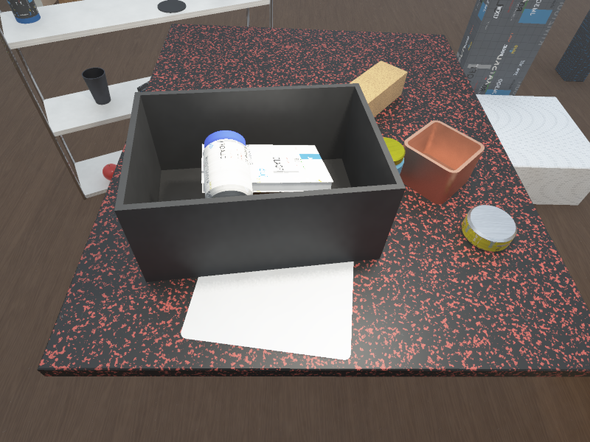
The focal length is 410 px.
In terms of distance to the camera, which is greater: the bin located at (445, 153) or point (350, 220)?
The bin located at (445, 153).
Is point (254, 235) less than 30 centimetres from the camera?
No.
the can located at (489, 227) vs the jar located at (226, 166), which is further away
The can.
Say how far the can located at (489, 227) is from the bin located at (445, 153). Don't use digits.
Twenty centimetres.
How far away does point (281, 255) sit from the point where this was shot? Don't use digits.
Sixty-three centimetres.
